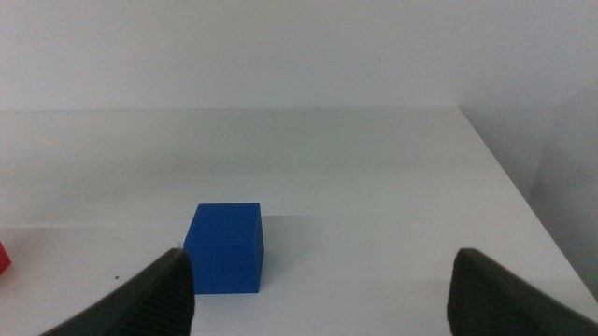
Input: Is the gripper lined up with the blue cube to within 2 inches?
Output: No
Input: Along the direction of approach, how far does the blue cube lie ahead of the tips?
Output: About 6.0 inches
